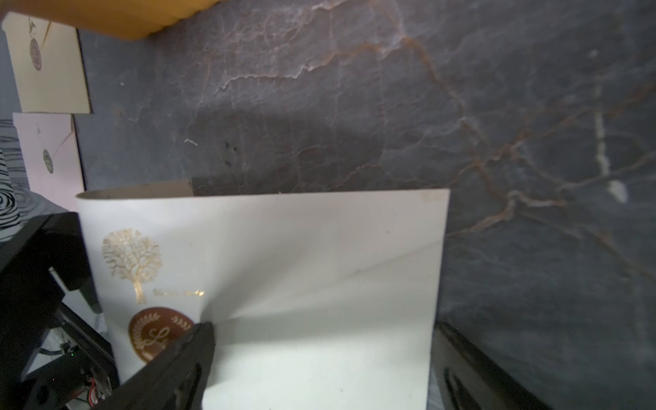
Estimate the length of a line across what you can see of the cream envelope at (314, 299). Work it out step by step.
Actual span: about 14.3 cm
Endpoints: (99, 298), (436, 300)
Span in the image = sqrt((436 - 99)^2 + (300 - 298)^2) = 337 px
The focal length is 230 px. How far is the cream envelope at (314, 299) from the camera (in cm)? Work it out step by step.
Depth = focal length * actual span / span in the image = 230 * 14.3 / 337 = 9.8 cm
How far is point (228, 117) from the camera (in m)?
0.132
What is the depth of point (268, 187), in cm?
12.7
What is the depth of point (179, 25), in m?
0.138
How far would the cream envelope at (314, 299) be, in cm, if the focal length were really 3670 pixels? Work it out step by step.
Depth = focal length * actual span / span in the image = 3670 * 14.3 / 337 = 155.7 cm
